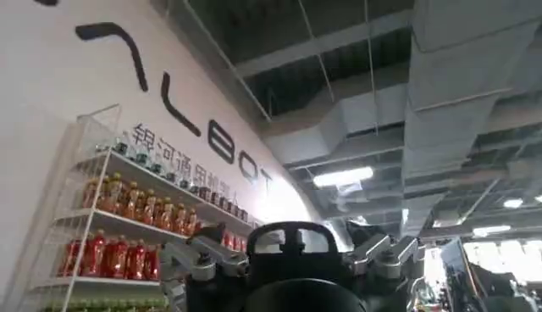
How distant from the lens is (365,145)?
3.088 m
